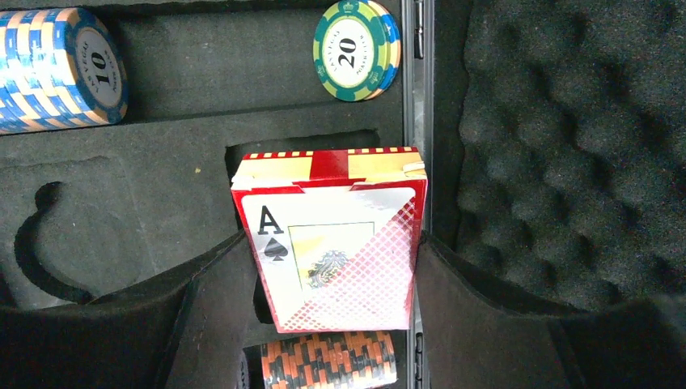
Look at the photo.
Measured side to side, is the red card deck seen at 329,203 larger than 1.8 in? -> yep
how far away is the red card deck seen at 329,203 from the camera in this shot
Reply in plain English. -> The z-distance from the camera to the red card deck seen at 329,203 is 4.7 in.
